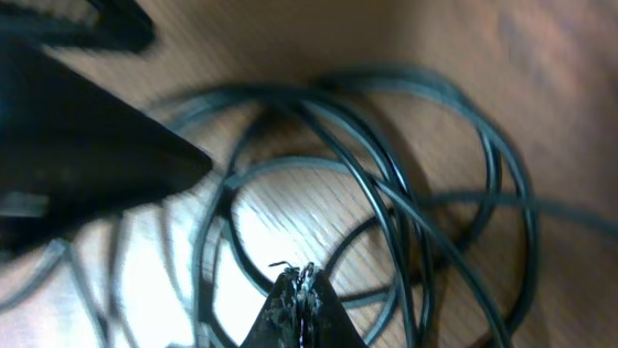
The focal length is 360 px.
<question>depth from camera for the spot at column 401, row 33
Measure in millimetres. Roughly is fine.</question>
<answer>156 mm</answer>
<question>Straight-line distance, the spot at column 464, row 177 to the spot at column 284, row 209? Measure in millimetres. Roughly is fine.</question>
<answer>75 mm</answer>
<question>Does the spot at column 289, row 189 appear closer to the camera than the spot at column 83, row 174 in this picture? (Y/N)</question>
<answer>N</answer>
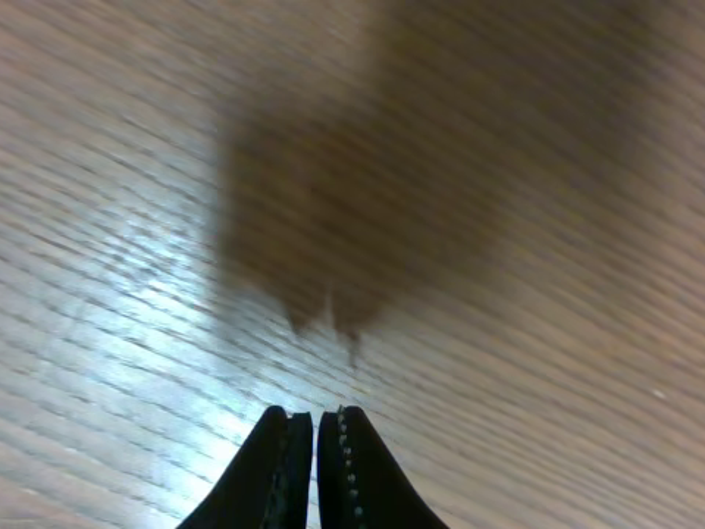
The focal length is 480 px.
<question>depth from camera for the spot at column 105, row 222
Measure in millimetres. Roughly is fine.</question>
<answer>103 mm</answer>
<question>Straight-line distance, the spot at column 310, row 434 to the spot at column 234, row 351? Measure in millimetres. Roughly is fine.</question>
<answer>37 mm</answer>
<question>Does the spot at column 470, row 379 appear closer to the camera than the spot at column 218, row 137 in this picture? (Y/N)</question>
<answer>N</answer>
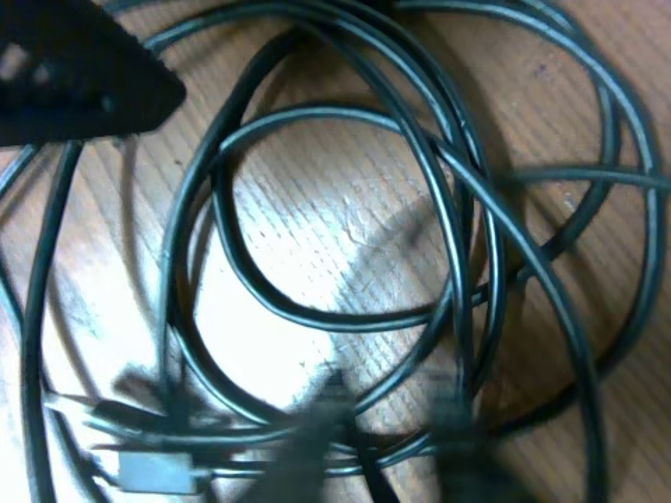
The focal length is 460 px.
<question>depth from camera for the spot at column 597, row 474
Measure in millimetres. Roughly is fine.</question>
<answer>115 mm</answer>
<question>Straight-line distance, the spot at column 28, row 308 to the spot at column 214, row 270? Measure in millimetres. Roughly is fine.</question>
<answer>64 mm</answer>
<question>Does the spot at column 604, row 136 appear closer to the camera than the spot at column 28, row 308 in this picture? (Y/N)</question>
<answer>Y</answer>
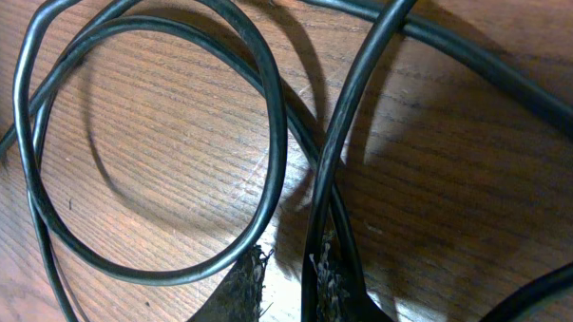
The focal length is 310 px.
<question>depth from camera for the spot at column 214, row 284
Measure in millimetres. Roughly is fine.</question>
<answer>120 mm</answer>
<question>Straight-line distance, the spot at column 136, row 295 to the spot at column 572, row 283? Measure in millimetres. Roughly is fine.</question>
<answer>161 mm</answer>
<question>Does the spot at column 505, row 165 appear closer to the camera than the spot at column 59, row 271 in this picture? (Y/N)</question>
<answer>Y</answer>
